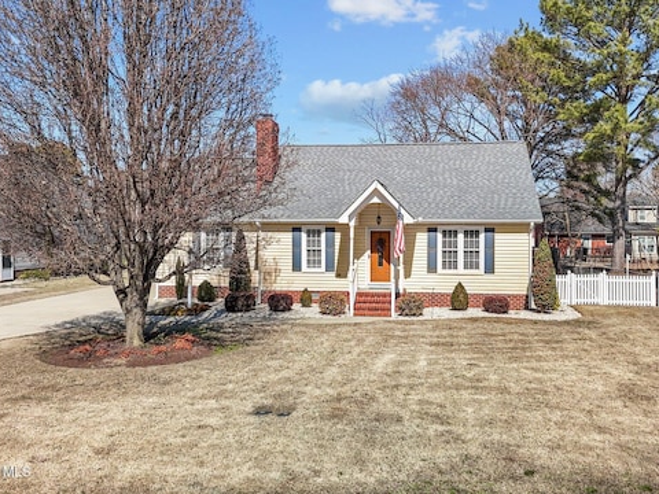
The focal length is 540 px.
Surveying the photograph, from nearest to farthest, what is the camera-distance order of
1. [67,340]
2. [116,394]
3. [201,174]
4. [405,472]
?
[405,472] < [116,394] < [201,174] < [67,340]

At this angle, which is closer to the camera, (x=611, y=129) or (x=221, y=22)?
(x=221, y=22)

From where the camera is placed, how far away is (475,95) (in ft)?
115

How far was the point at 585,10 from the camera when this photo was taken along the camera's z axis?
2707cm

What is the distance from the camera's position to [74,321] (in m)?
17.6

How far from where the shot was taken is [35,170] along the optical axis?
35.6 ft

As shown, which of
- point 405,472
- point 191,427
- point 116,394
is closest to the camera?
point 405,472

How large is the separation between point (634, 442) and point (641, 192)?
50.9 metres

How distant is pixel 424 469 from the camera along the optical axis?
6.17 meters

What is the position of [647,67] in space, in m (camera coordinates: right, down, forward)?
(16.35, -9.22, 26.92)

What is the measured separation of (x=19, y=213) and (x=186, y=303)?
10106mm

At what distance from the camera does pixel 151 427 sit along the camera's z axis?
25.4 feet

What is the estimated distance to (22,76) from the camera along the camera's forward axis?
10.7m

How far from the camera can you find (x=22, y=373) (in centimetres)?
1084

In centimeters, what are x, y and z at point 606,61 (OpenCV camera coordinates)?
(1386, -932, 2634)

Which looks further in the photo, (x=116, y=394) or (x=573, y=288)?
(x=573, y=288)

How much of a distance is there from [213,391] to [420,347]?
18.0 feet

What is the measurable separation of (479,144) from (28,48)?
17569mm

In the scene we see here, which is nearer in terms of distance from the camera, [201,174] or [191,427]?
[191,427]

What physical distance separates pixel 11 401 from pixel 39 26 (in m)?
6.84

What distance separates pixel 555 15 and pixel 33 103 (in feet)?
86.3

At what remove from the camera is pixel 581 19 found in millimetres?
27193

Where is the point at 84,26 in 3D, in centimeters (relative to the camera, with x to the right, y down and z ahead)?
(-469, -424, 1075)
